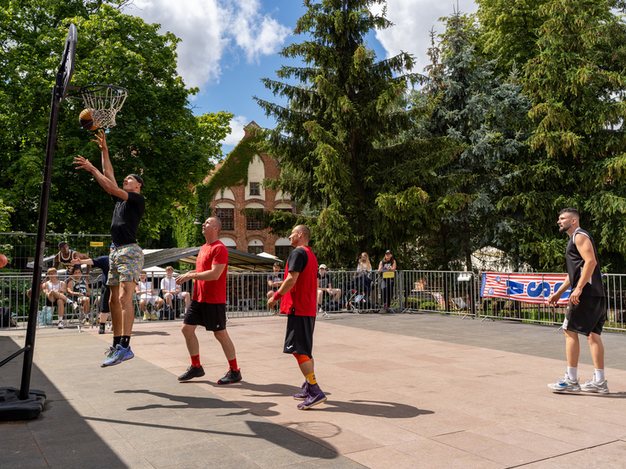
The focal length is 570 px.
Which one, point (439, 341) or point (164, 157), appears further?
point (164, 157)

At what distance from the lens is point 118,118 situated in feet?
79.2

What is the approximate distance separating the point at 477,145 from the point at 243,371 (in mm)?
18284

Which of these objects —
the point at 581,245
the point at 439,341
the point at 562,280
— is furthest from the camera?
the point at 562,280

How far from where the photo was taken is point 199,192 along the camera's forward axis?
44447 mm

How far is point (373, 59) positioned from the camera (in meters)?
21.8

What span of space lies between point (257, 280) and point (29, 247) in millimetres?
6465

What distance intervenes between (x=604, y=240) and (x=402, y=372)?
17618 millimetres

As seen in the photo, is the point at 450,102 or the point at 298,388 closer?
the point at 298,388

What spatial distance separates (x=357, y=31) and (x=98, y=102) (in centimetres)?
1729

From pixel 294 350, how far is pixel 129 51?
22.1 metres

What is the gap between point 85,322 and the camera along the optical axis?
13568mm

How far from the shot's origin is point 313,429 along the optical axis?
4.65 metres

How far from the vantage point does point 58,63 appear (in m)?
22.9

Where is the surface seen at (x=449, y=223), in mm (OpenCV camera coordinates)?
(5700, -478, 23907)

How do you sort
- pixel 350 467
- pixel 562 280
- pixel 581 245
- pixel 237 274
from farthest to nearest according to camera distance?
1. pixel 237 274
2. pixel 562 280
3. pixel 581 245
4. pixel 350 467

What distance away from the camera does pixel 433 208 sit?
68.3ft

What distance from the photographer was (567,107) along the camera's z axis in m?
23.2

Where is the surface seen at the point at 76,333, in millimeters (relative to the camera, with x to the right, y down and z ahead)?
(-4962, 2071, 11895)

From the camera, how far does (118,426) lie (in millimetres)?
4725

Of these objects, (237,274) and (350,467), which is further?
(237,274)

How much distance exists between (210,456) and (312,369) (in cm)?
176

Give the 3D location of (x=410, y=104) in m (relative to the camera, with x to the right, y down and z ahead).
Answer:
(4.37, -5.84, 25.64)
